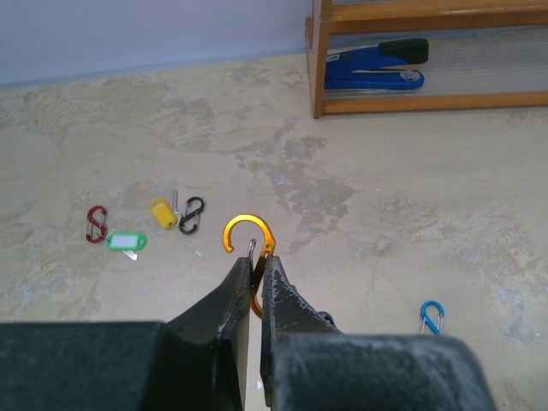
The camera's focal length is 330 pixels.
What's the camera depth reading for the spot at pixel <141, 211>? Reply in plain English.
Approximately 42.2 centimeters.
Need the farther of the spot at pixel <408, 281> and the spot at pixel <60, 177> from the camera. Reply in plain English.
The spot at pixel <60, 177> sits farther back.
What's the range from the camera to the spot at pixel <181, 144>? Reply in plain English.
I'd say 46.8 centimeters.
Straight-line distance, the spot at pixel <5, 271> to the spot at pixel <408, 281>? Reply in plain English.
~47.1 centimeters
